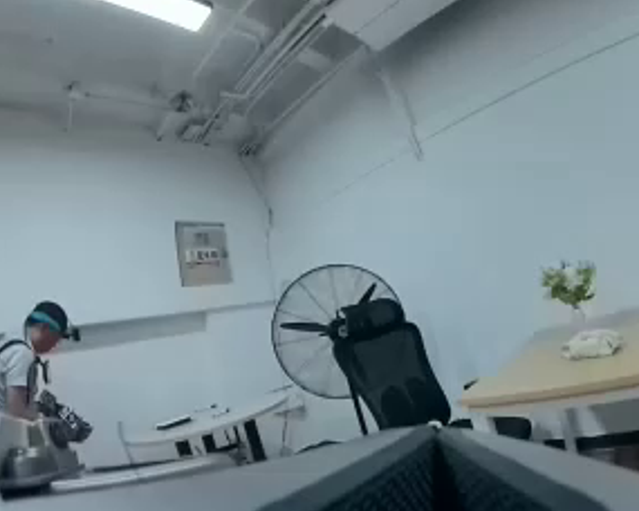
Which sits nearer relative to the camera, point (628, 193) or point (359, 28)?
point (628, 193)

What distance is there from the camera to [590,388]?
592mm

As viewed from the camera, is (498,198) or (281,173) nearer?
(498,198)

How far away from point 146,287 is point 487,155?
2571mm

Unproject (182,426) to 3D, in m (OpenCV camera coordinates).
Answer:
(-0.819, 0.932, 1.872)

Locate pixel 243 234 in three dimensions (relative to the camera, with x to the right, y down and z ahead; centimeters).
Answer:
(-70.5, -19.5, 329.9)

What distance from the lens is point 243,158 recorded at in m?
3.52

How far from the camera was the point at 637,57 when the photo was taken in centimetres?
107.0

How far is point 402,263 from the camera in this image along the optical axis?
88.63 inches

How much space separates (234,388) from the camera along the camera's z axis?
9.306ft

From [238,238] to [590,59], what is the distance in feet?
9.95

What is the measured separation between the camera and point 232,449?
7.554 ft

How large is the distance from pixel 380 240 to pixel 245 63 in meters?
1.76

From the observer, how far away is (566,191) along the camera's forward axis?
1.41 meters

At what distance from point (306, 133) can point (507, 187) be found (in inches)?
76.93

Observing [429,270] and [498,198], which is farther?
[429,270]

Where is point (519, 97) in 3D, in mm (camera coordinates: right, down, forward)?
(1071, -944, 1605)

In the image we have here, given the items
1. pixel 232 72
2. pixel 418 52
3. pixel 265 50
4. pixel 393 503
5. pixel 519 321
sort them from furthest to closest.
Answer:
1. pixel 232 72
2. pixel 265 50
3. pixel 418 52
4. pixel 519 321
5. pixel 393 503

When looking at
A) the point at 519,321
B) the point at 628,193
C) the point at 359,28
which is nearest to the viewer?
the point at 628,193

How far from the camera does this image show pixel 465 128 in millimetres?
1878

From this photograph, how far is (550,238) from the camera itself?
1476mm

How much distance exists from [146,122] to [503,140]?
2818 millimetres

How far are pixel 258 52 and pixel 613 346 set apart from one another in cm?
280.6
